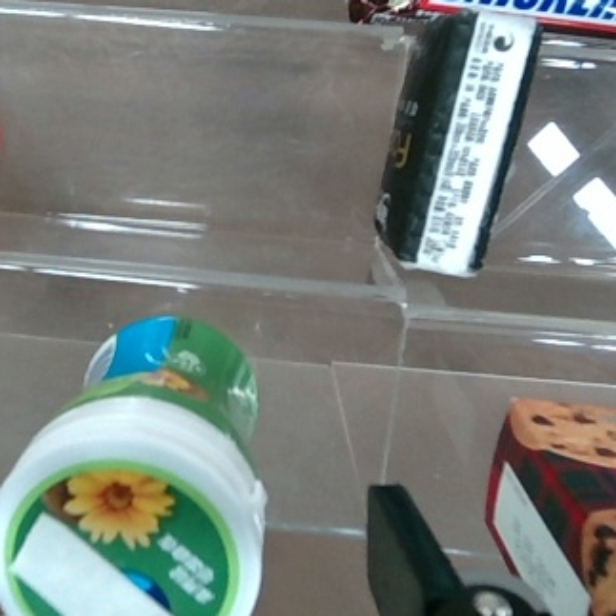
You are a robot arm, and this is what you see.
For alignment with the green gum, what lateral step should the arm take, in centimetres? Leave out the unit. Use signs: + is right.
-0.3
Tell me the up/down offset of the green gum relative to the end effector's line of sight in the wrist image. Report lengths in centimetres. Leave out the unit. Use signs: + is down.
0.5
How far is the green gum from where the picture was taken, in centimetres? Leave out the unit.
13.9
